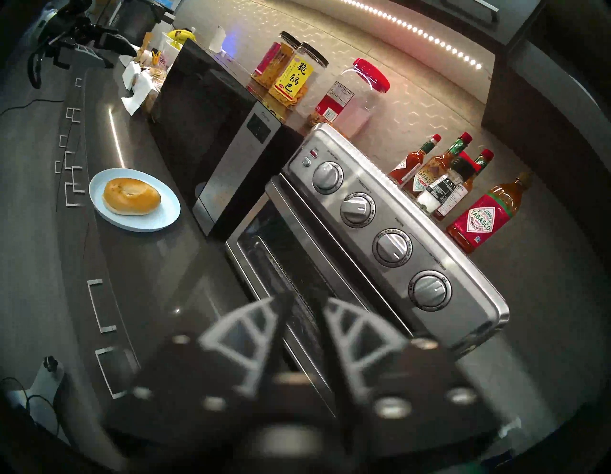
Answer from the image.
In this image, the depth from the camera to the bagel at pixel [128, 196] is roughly 40 cm.
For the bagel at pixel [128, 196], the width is 11 cm.
